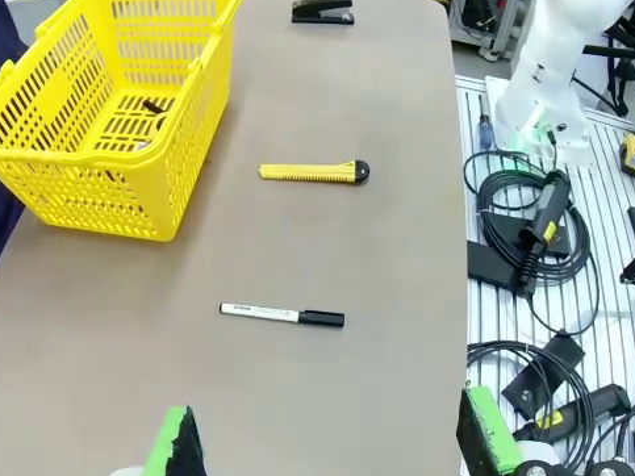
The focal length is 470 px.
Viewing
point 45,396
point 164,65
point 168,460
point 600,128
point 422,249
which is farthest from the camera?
point 600,128

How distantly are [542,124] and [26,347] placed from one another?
3.132ft

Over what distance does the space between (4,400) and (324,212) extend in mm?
449

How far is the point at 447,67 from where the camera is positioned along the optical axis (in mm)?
797

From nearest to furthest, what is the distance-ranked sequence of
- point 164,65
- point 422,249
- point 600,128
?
point 422,249 < point 164,65 < point 600,128

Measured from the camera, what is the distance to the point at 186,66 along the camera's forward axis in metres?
0.675

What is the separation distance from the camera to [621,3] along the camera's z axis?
0.584m

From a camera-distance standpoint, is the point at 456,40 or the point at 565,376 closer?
the point at 565,376

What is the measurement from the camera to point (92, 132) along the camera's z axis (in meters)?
0.648

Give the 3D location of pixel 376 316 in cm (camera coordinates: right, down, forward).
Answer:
(6.6, 8.7, 52.1)

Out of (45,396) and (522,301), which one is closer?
(45,396)

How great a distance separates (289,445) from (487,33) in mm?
2410

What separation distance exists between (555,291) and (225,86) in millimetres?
615

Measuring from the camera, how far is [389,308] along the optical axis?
0.528 meters

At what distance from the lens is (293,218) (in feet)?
1.930

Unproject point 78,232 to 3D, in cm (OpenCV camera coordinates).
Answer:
(-30.7, -1.2, 55.9)

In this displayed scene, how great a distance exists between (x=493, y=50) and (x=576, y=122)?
1.595 m

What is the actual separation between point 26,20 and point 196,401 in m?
1.298

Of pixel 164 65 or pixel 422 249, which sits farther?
pixel 164 65

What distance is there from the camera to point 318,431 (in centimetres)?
44.7

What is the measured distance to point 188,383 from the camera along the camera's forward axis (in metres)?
0.466

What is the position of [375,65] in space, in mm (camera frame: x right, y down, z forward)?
(100, -299, 781)

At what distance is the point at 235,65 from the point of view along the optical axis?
76.0 centimetres
